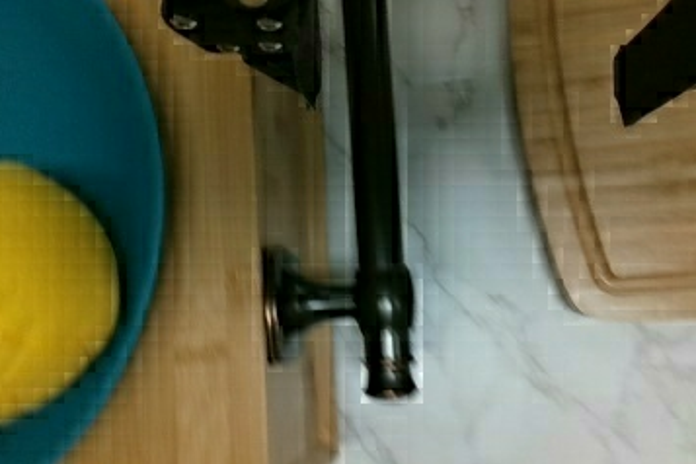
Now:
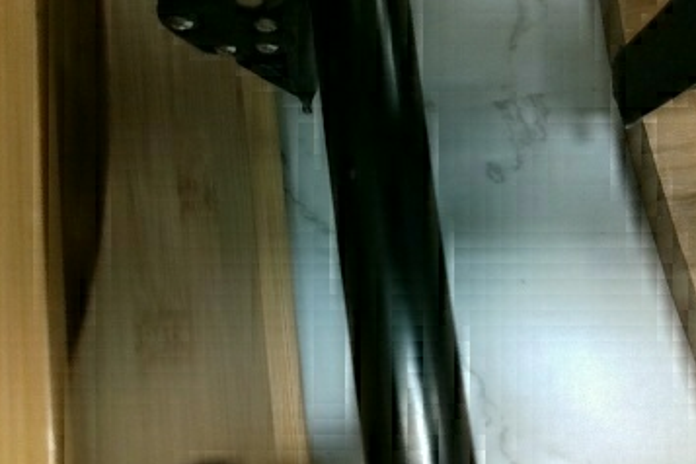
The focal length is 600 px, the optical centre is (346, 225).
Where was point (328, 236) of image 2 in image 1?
[344, 156]
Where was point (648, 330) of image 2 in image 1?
[516, 213]
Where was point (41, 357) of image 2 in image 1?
[251, 171]
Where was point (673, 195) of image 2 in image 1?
[531, 138]
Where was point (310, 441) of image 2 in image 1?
[329, 264]
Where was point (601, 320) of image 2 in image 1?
[492, 207]
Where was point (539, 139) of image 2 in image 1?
[467, 106]
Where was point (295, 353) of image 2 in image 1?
[323, 219]
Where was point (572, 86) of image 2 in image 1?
[487, 76]
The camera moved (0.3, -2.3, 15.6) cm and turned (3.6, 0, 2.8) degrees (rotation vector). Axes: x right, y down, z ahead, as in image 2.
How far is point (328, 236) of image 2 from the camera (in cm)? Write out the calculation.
Match in image 1: (344, 156)
Lens distortion: small
Without the rotation = (344, 156) rotated by (-3.6, 0, -2.8) degrees = (342, 194)
Parallax in y = 194 - 236 = -42 px
Pixels from centre = 194 - 225 = -31 px
Depth = (focal length * move down - pixels from centre * move ahead) / parallax = (600 * (-2.3) - (-31) * 15.6) / (-42) = (-1380 - (-483.6)) / (-42) = -896.4 / (-42) = 21.3 cm
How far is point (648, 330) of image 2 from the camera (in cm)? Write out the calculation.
Match in image 1: (516, 213)
Lens distortion: small
Without the rotation = (516, 213) rotated by (-3.6, 0, -2.8) degrees = (516, 242)
Parallax in x = 516 - 648 = -132 px
Pixels from centre = 516 - 346 = 170 px
Depth = (focal length * move right - pixels from centre * move ahead) / parallax = (600 * 0.3 - 170 * 15.6) / (-132) = (180 - 2652) / (-132) = -2472 / (-132) = 18.7 cm
